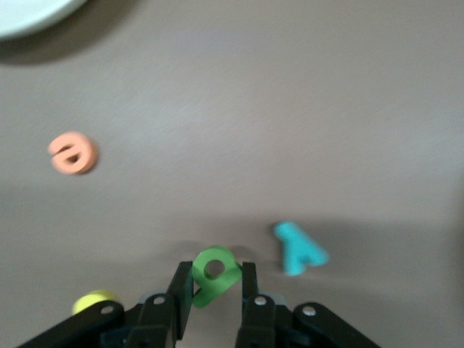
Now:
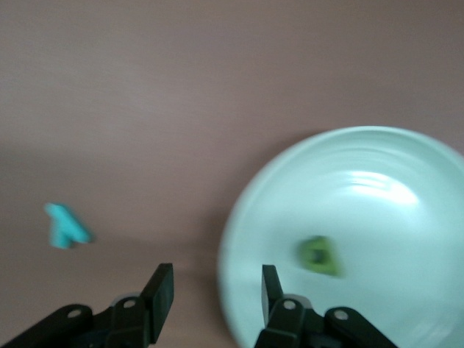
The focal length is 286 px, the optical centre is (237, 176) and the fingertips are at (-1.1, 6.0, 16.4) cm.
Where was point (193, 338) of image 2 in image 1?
out of view
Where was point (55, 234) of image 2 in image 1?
[290, 259]
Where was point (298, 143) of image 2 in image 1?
out of view
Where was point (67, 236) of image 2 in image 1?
[302, 258]
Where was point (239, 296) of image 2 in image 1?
out of view
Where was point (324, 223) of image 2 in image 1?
out of view
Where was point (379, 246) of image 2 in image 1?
out of view
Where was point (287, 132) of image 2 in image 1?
out of view
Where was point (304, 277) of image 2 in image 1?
out of view
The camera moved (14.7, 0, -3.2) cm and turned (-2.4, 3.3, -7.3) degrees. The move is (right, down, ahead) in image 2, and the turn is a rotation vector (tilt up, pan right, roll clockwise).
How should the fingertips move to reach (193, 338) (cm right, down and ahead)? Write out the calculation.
Same point in image 1: out of view, so can't triangulate
Estimated depth ≈ 22.1 cm
Right of the camera ≈ -3.4 cm
Down from the camera ≈ 12.7 cm
Offset = (right, down, depth) − fingertips = (-3.4, 12.7, 22.1) − (-1.1, 6.0, 16.4) = (-2.3, 6.7, 5.7) cm
Is that point where the fingertips would close? no
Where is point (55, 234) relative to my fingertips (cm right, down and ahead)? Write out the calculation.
Same point in image 1: (290, 259)
Lens distortion: small
Corrected for the turn = (290, 259) rotated by (2.4, -3.3, 7.3) degrees = (263, 250)
Shift in x = 263 − 55 = 208 px
Pixels from centre = 263 − 237 = 26 px
Depth = (focal length × move right − pixels from centre × move ahead) ÷ shift = (286 × 14.7 − 26 × (-3.2)) ÷ 208 = (4204.2 − (-83.2)) ÷ 208 = 4287.4 ÷ 208 = 20.6 cm
Right of the camera ≈ -13.3 cm
Down from the camera ≈ 4.2 cm
Offset = (right, down, depth) − fingertips = (-13.3, 4.2, 20.6) − (-1.1, 6.0, 16.4) = (-12.2, -1.8, 4.2) cm
Is that point where the fingertips would close? no
